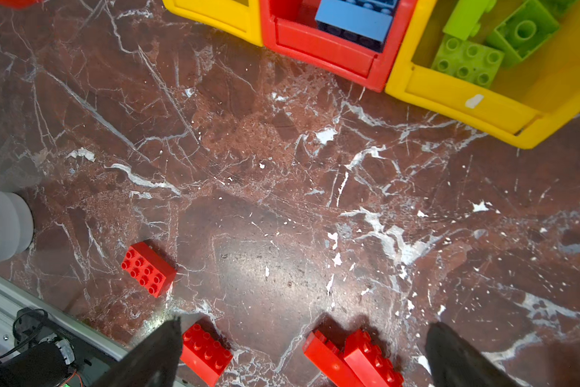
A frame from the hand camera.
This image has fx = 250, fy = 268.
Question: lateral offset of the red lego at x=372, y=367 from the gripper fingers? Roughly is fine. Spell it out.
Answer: right three inches

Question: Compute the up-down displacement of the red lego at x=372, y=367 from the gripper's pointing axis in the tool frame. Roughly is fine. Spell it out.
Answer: down six inches

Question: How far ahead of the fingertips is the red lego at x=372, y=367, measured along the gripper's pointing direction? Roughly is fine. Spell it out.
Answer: three inches

